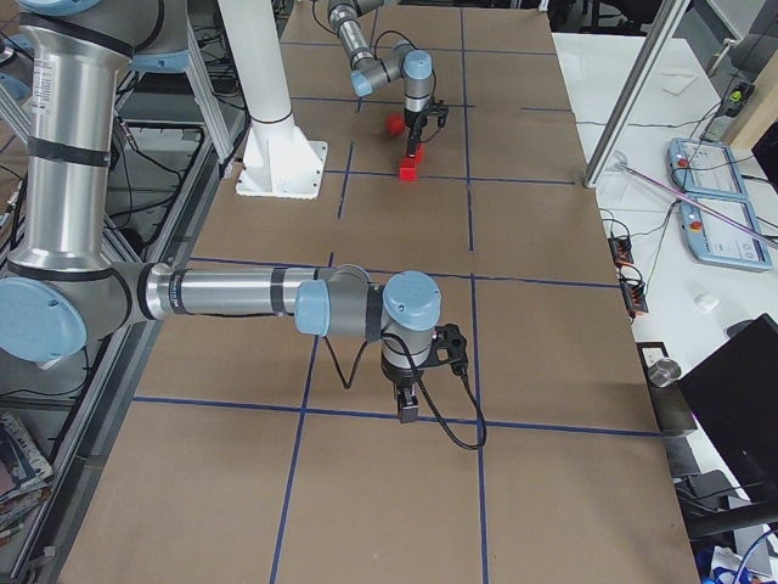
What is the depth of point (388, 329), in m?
0.595
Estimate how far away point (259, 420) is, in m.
1.010
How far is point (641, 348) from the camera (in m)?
1.131
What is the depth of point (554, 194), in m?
1.426
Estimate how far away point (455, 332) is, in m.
0.726
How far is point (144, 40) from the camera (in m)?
0.612
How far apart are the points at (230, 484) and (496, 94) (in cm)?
159.7
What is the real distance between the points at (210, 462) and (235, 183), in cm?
86.7
